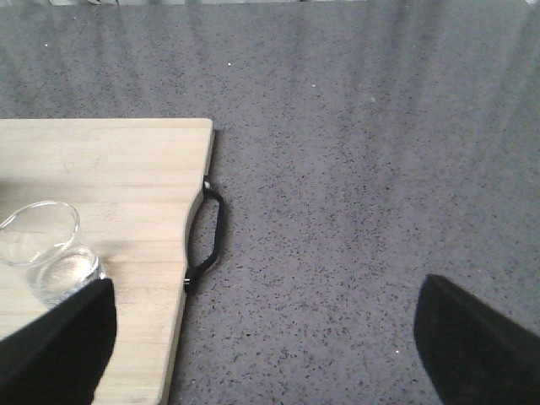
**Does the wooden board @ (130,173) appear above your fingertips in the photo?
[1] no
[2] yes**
[2]

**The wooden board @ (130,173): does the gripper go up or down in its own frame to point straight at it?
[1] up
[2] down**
[2]

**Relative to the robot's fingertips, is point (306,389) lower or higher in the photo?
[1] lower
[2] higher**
[1]

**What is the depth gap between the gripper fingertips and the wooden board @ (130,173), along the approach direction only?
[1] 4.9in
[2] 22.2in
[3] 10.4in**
[3]

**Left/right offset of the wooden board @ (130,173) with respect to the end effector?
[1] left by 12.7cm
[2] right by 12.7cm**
[1]

